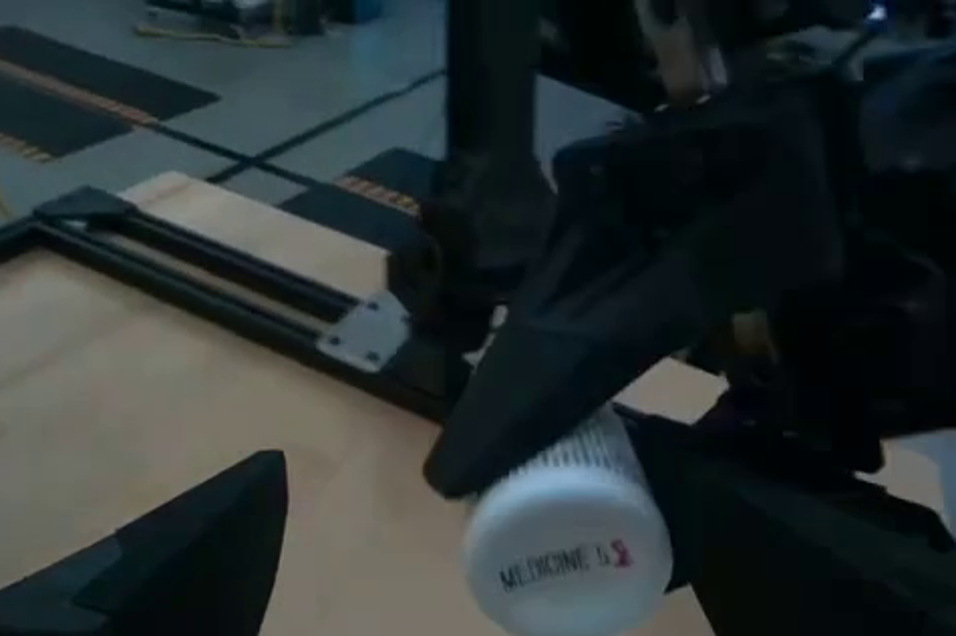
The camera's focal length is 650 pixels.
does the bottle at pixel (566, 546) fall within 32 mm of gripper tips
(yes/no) Yes
